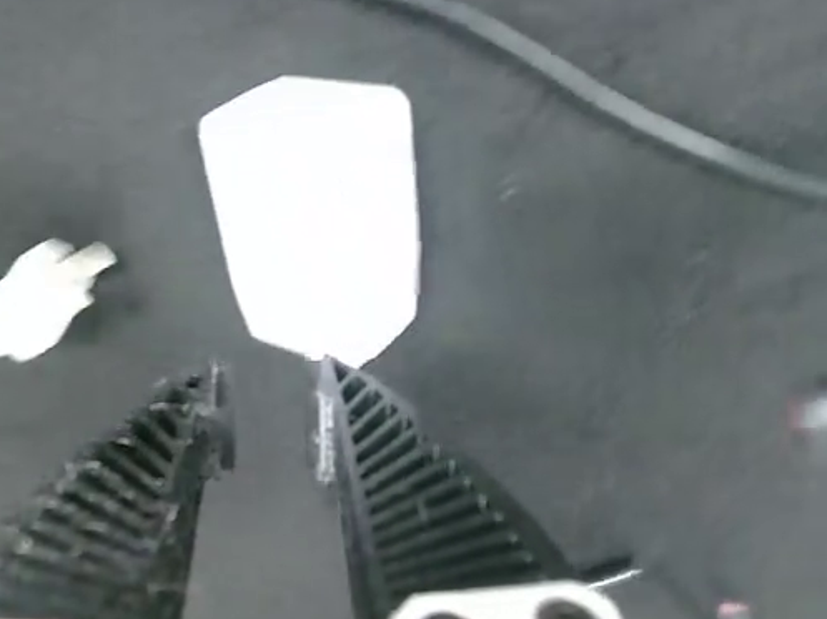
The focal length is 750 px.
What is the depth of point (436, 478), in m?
0.101
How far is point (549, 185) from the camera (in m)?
0.146
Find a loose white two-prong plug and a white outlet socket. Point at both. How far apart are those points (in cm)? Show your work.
Loose white two-prong plug: pixel (19, 303), depth ~ 17.6 cm
White outlet socket: pixel (311, 210), depth ~ 15.5 cm
Offset in the image plane ~ 7.1 cm
Depth offset = 17.6 - 15.5 = 2.1 cm
Distance = sqrt(offset in the image plane**2 + depth offset**2) = sqrt(7.1**2 + 2.1**2) = 7.4 cm
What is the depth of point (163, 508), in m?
0.096
